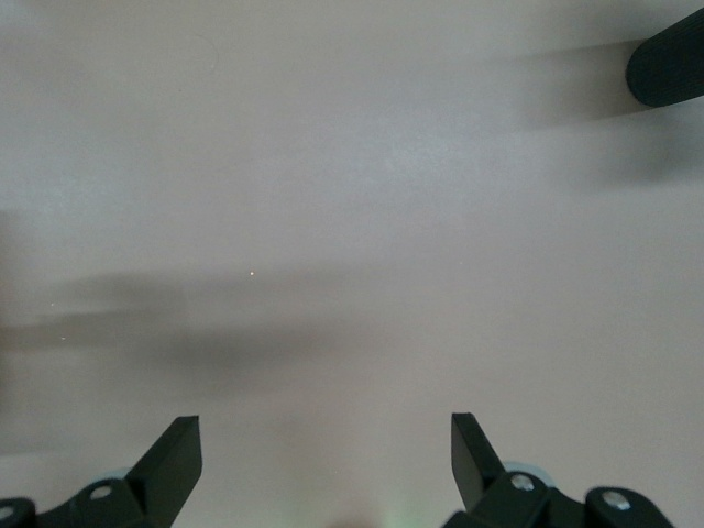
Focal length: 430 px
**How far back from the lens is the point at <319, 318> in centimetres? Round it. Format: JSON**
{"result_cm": 65}

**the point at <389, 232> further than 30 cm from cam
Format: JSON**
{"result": true}

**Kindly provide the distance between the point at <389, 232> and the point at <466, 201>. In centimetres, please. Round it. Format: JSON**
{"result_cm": 12}

